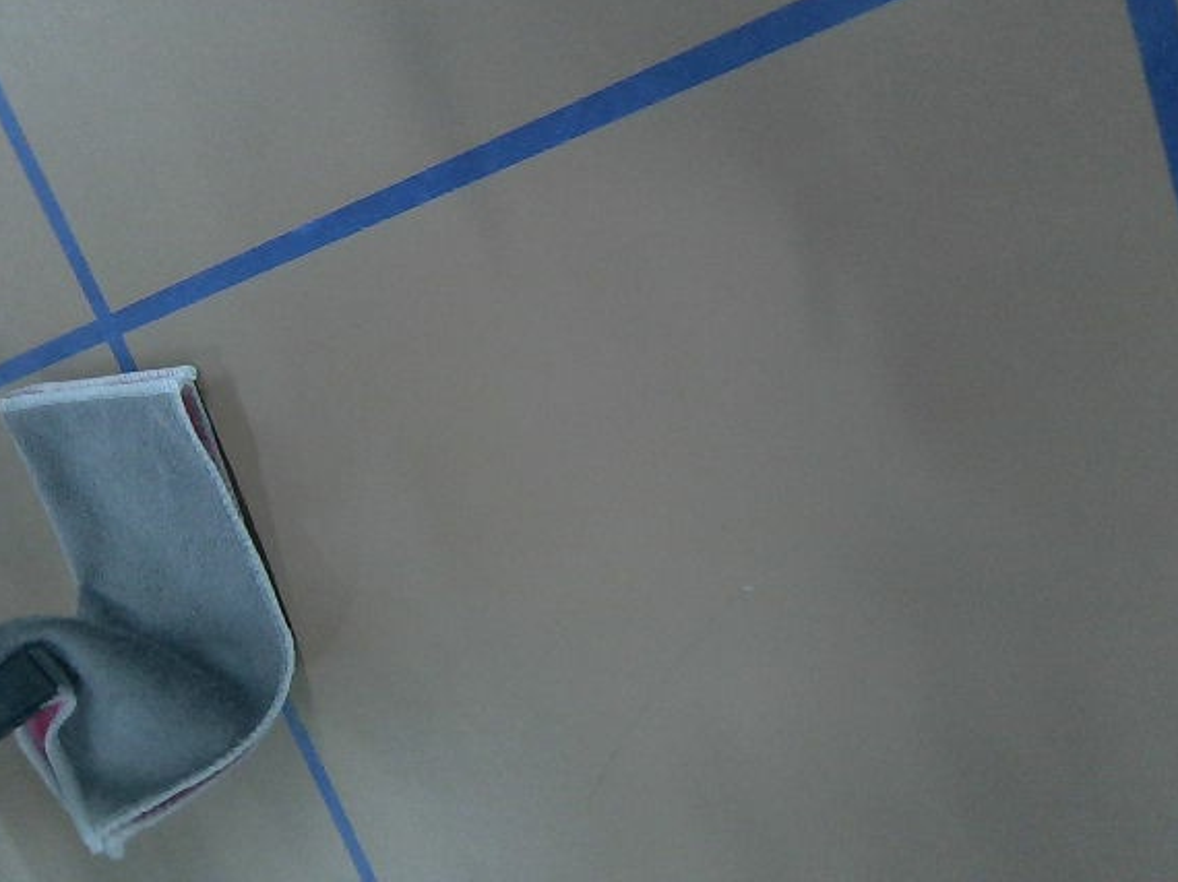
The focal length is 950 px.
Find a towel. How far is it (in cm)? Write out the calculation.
Position in the image: (178, 645)
Edges: (40, 385), (189, 797)
Size in pixels = √((189 - 40)² + (797 - 385)²) = 438 px
Real size ≈ 20.3 cm
Distance from the camera = focal length × real size / size in pixels = 950 × 20.3 / 438 = 44.0 cm
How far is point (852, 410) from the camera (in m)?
0.287
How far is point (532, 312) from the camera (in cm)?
32.2
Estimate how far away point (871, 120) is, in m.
0.259
